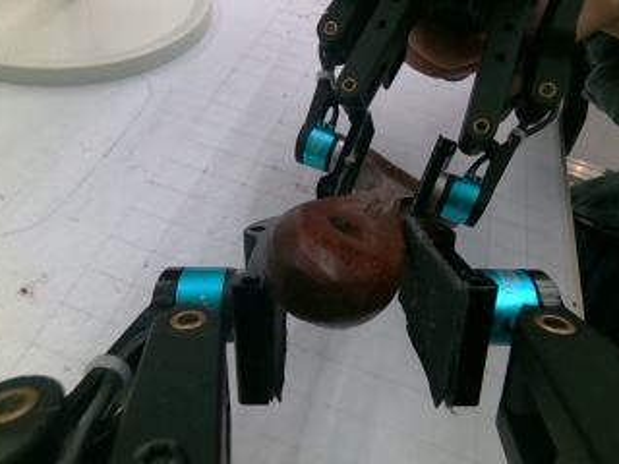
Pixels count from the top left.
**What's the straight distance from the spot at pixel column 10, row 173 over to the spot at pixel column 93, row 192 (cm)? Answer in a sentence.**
Between the spot at pixel column 10, row 173 and the spot at pixel column 93, row 192, the distance is 4.6 cm.

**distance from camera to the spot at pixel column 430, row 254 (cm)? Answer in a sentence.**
The camera depth at the spot at pixel column 430, row 254 is 8.9 cm.

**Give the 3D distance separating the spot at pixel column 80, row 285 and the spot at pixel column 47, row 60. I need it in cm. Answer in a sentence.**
Going straight from the spot at pixel column 80, row 285 to the spot at pixel column 47, row 60 covers 15.9 cm.

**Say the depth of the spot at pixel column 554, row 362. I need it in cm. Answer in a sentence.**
From where the picture was taken, the spot at pixel column 554, row 362 is about 6.1 cm away.

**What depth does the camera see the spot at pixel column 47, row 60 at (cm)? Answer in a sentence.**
The photo places the spot at pixel column 47, row 60 at a depth of 25.8 cm.

